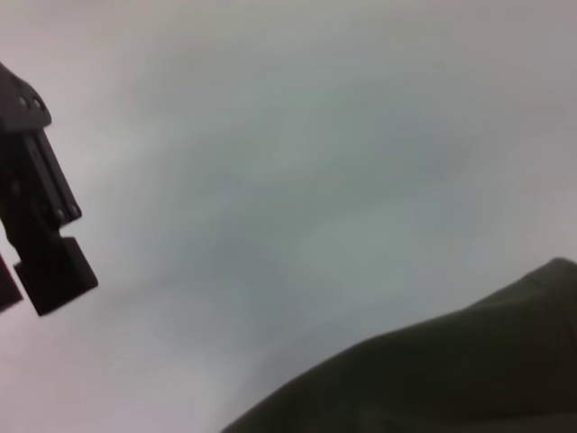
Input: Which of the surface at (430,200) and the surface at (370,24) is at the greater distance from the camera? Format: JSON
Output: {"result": "surface at (370,24)"}
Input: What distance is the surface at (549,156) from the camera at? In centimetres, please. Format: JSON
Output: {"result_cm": 27.5}
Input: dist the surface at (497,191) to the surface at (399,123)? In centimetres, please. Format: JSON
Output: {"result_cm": 6.5}
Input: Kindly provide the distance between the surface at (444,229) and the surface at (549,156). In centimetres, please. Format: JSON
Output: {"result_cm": 6.6}
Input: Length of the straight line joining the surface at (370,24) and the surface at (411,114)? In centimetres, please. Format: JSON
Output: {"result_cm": 7.4}
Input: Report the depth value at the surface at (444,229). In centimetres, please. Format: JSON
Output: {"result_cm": 26.8}
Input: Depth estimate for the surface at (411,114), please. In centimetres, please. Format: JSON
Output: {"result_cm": 30.3}
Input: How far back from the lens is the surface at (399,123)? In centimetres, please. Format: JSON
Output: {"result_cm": 30.2}
